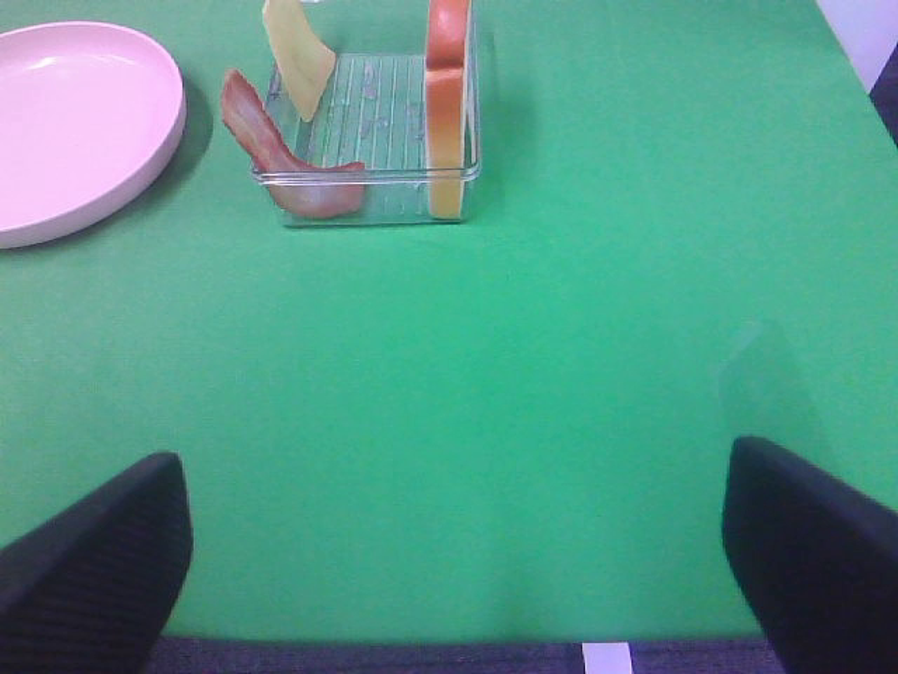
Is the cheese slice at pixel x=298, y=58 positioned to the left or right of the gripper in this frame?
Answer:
Left.
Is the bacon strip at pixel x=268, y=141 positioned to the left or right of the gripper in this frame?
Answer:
Left.
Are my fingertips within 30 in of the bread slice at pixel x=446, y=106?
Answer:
Yes
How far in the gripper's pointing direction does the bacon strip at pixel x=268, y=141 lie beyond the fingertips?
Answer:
Approx. 30.9 cm.
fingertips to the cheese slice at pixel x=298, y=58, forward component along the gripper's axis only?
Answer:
About 40.3 cm along the axis.
